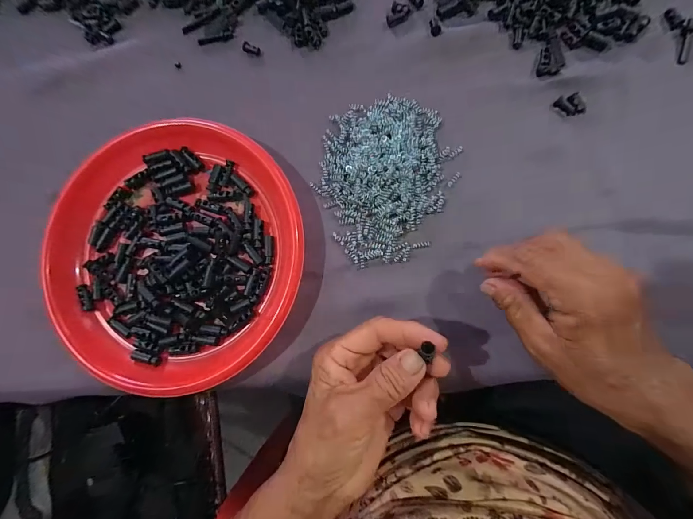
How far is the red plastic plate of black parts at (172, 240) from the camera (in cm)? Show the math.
Edge pixels: (172, 119), (172, 396)
Real span ≈ 24.2 cm
Span in the image = 396 - 119 = 277 px
Focal length ≈ 310 px
Depth = focal length · real span / span in the image = 310 · 24.2 / 277 = 27.1 cm
